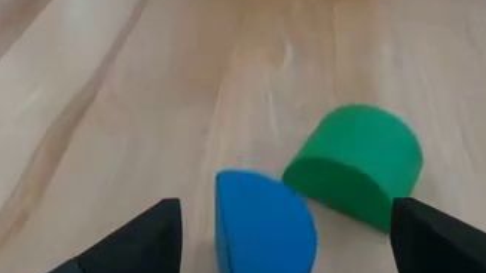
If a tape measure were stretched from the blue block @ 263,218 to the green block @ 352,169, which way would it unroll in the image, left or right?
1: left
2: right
2
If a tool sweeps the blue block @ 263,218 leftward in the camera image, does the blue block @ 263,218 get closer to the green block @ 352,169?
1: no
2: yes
1
